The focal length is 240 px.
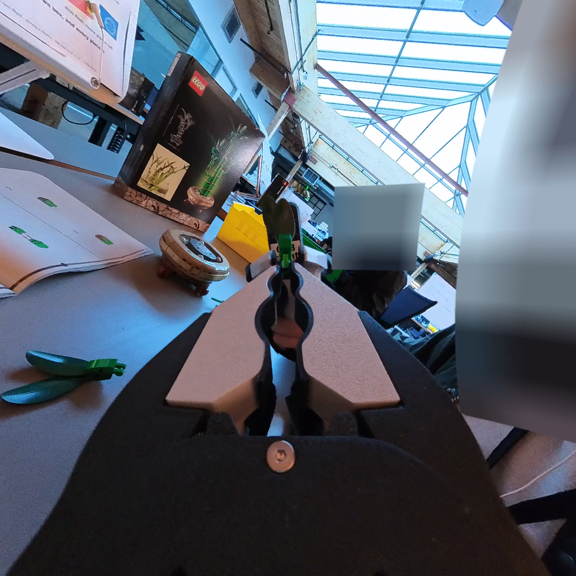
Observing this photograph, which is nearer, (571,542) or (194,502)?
(194,502)

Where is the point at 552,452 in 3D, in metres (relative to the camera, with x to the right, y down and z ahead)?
(0.216, 0.134, 0.197)

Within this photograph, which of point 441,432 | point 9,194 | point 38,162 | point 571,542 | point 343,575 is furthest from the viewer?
point 38,162

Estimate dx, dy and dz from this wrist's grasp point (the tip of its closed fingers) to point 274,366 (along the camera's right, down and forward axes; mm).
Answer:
(-18, 123, 184)

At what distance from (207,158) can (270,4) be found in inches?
237.04

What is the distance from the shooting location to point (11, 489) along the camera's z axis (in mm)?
112

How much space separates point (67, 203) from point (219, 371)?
0.390m

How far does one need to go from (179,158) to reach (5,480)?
487 millimetres

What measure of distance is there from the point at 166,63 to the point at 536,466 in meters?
6.099

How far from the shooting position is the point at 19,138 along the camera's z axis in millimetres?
366

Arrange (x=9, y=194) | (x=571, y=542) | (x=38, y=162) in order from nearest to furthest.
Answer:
(x=571, y=542) → (x=9, y=194) → (x=38, y=162)

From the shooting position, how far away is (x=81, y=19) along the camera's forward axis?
31.9cm

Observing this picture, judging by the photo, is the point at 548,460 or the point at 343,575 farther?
the point at 548,460

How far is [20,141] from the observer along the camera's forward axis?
1.182ft

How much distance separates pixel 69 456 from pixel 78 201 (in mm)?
348

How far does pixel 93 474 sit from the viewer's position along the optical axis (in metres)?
0.051

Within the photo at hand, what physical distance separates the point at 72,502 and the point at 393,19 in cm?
676.1

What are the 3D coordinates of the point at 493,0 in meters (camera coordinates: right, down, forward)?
(1.429, -1.993, 1.676)

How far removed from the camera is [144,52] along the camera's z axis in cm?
384.7

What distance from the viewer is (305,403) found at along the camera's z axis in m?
0.078

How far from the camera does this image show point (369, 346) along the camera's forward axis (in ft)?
0.263

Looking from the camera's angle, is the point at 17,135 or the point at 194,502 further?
the point at 17,135

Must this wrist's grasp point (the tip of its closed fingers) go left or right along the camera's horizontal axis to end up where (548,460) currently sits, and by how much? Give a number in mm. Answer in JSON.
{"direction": "right", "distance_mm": 211}

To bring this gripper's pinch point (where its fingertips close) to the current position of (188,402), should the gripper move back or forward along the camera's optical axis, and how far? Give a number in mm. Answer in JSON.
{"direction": "back", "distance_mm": 88}

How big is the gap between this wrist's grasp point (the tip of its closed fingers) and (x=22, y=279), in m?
0.207

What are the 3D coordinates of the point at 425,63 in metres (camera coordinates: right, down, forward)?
(2.739, -4.461, 4.801)

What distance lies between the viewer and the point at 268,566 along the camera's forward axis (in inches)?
1.48
